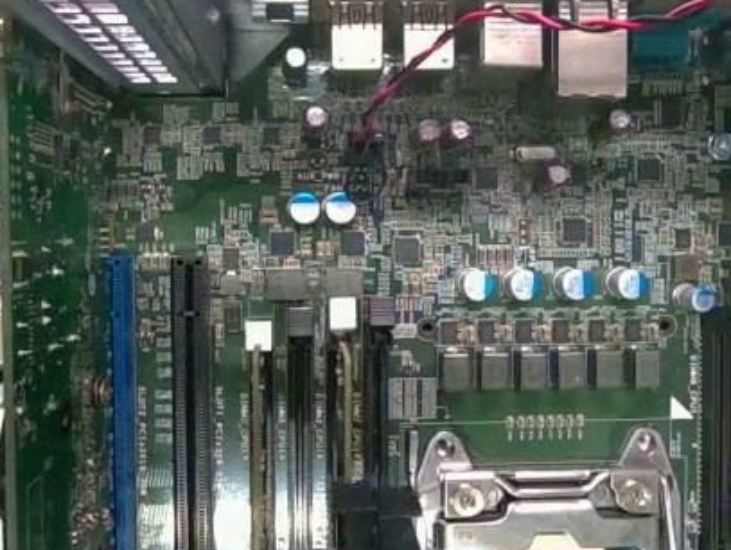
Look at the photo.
Q1. how far is the silver-framed CPU socket at (545, 491) from the surface at (503, 313) in real life
In cm, please.
A1. approx. 4.9 cm

Q2. If I drew a straight line from the surface at (345, 232) to the surface at (263, 428), how long would it be (cm)?
A2. approx. 5.7 cm

Q3. What distance is the surface at (503, 313) from the camera at (cm)?
A3. approx. 19.7 cm

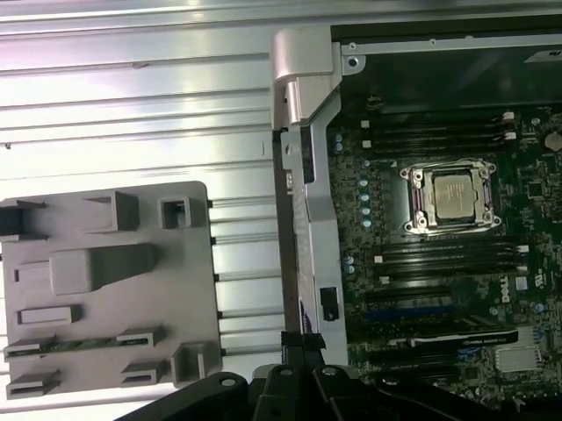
Q4. how far is the surface at (421, 251) from the surface at (129, 211) in real life
In cm, please.
A4. approx. 30.0 cm

Q5. If I drew a straight line from the surface at (13, 97) to the surface at (430, 234), how long would it be (cm)?
A5. approx. 47.0 cm

Q6. What distance is the surface at (523, 371) from the camera at (cm)?
A6. approx. 35.3 cm

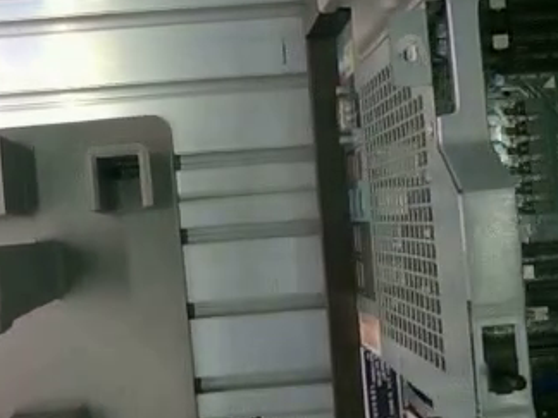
Q7. how far is the surface at (247, 324) from the surface at (329, 83) in real life
In cm, please.
A7. approx. 13.3 cm

Q8. If I drew a straight line from the surface at (365, 172) to the surface at (345, 148), how long would it be (cm)?
A8. approx. 3.7 cm

Q9. What distance is the surface at (502, 6) from the camera at (cm)?
A9. approx. 34.4 cm

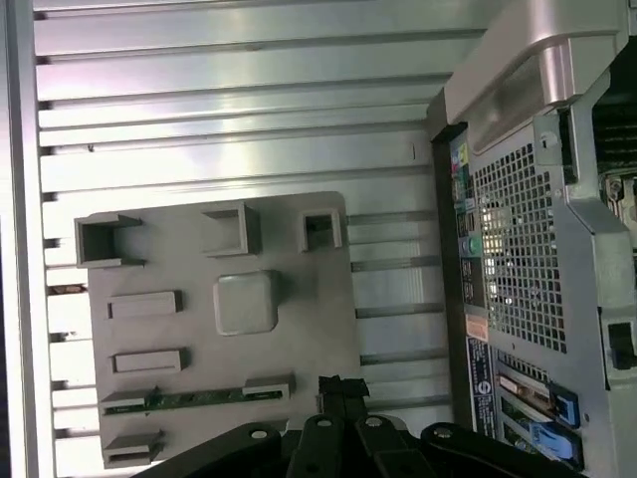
Q10. how far is the matte grey fixture plate at (318, 298) from the surface at (87, 398) in real life
In cm, please.
A10. approx. 21.2 cm

Q11. If I drew a straight line from the surface at (457, 127) to the surface at (49, 223), how long would it be (cm)?
A11. approx. 34.2 cm

Q12. What distance is the matte grey fixture plate at (318, 298) from the camera at (cm)?
A12. approx. 32.9 cm

